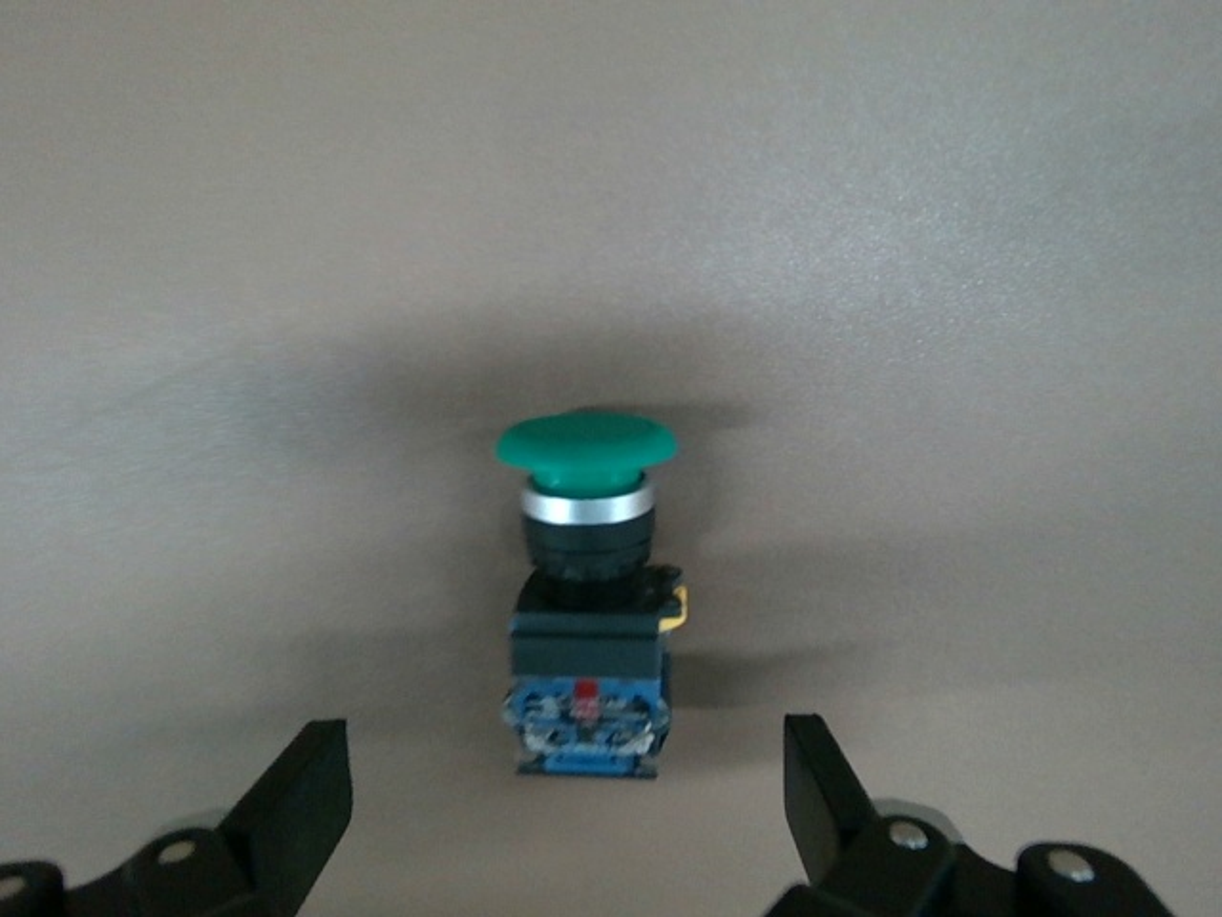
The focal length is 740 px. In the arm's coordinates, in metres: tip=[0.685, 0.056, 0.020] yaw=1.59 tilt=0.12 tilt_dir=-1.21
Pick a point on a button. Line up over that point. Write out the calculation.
Button: at (583, 631)
Where the gripper would land: (567, 730)
Error right in the image ~ 0.004 m
Error up in the image ~ 0.026 m
Image right, in the arm's axes = (cos(yaw), sin(yaw)) = (cos(1.59), sin(1.59)) = (-0.019, 1.000)
Image up, in the arm's axes = (-sin(yaw), cos(yaw)) = (-1.000, -0.019)
Move = error right * image right + error up * image up = 0.004 * (-0.019, 1.000) + 0.026 * (-1.000, -0.019) = (-0.026, 0.004) m
New position = tip + move = (0.685, 0.056) + (-0.026, 0.004) = (0.659, 0.060) m
Length of the move = sqrt((-0.026)**2 + 0.004**2) = 0.026 m
Lined up before moving (within 0.02 m)? 0.026 >= 0.02, so no
